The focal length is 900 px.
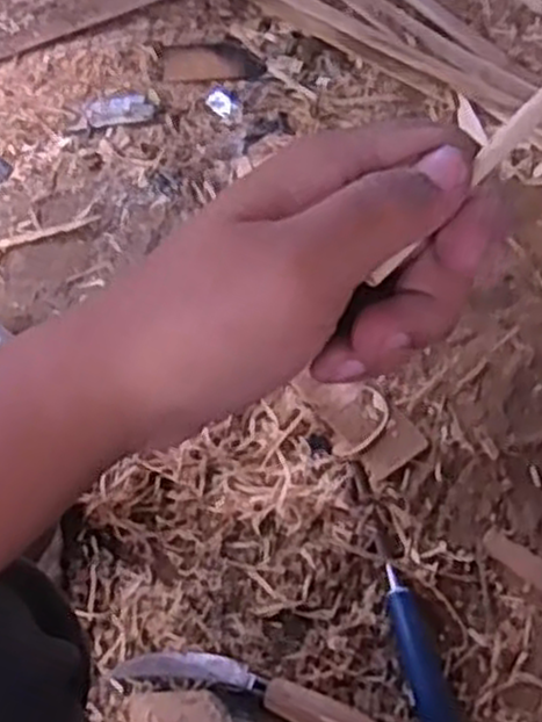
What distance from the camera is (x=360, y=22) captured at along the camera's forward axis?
3.375 feet

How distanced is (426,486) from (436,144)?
21.68 inches

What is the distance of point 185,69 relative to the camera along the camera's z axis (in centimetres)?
101.4

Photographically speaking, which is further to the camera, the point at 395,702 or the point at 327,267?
the point at 395,702

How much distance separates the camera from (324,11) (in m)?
1.042

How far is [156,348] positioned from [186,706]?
511 mm

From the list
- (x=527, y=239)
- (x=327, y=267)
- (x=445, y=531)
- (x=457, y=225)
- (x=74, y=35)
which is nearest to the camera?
(x=327, y=267)

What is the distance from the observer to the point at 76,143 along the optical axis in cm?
95.9

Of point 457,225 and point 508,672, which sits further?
point 508,672

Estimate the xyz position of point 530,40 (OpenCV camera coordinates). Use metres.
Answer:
(0.299, -0.371, 1.043)

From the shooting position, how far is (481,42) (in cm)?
103.7

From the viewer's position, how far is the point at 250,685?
678 mm

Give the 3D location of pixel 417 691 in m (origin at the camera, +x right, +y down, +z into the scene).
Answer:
(0.104, 0.236, 0.688)

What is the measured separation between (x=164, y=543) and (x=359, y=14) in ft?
2.129

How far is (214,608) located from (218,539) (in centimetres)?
5.6

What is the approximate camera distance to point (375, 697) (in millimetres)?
693

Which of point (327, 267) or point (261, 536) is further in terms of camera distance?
point (261, 536)

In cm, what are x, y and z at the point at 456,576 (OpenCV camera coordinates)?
(14.4, 16.8, 74.6)

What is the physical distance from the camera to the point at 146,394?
238 mm

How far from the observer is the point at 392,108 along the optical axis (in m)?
0.982

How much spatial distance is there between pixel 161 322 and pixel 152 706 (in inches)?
20.49

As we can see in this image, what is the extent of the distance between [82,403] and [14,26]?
0.964 m

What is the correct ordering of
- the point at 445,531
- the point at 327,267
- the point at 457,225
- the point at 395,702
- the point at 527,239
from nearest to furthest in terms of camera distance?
the point at 327,267 → the point at 457,225 → the point at 395,702 → the point at 445,531 → the point at 527,239
